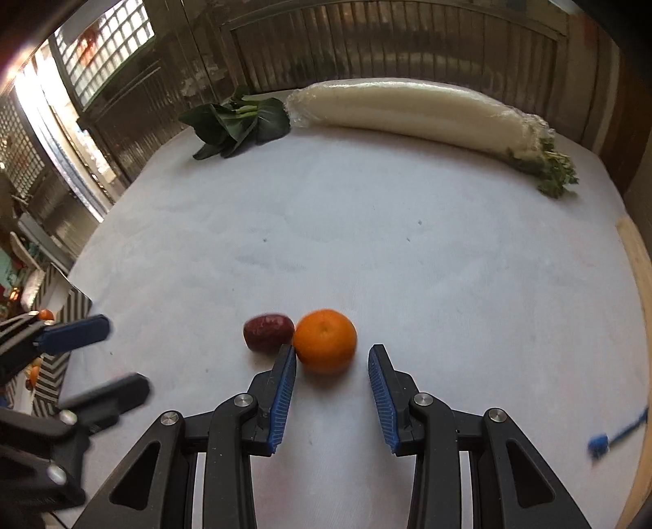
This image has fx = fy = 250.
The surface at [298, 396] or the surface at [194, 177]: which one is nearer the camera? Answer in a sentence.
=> The surface at [298, 396] is closer.
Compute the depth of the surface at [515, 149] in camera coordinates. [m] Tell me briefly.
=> About 0.170m.
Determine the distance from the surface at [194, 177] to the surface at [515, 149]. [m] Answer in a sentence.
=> They're about 0.377m apart.
